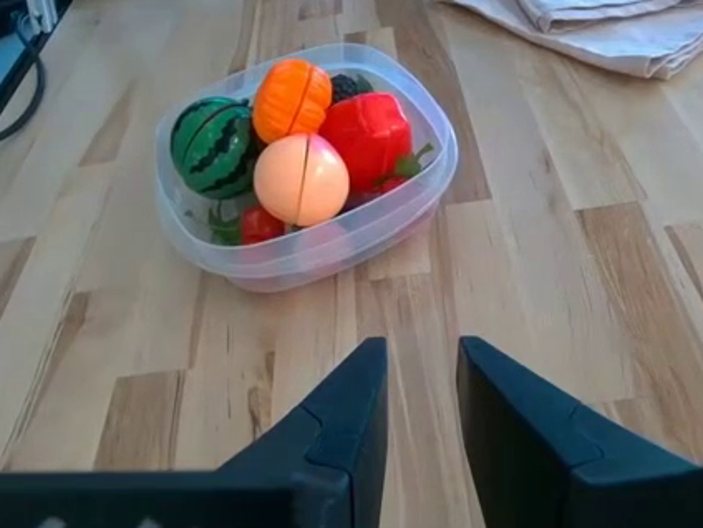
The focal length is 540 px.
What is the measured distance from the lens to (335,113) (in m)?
0.301

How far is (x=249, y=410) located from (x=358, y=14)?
15.17 inches

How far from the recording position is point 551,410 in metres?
0.071

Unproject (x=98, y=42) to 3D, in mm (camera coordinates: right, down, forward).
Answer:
(-251, -220, 548)

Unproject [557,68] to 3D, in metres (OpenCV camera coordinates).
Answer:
(0.153, -0.145, 0.391)

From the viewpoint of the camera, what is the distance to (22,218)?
384 millimetres

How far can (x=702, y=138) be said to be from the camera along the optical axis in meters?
0.321

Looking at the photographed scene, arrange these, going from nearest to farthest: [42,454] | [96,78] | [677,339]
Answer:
[677,339] < [42,454] < [96,78]

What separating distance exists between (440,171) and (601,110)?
0.511 ft

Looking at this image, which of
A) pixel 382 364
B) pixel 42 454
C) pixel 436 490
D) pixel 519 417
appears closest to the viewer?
pixel 519 417

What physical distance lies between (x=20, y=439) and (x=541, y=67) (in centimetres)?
40.5

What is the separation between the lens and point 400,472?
227mm

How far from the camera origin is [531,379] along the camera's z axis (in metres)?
0.082

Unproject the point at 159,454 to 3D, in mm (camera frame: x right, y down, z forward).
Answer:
(-89, 88, 254)

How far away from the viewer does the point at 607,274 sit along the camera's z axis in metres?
0.272

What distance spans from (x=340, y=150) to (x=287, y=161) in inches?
1.60

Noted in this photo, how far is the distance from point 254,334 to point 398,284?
81mm

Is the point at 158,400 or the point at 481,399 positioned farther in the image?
the point at 158,400

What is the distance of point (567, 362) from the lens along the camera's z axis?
24.5 cm

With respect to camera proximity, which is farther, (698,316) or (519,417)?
(698,316)

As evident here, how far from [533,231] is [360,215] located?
0.350ft

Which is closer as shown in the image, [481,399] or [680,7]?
[481,399]

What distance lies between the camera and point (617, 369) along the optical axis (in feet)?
0.783
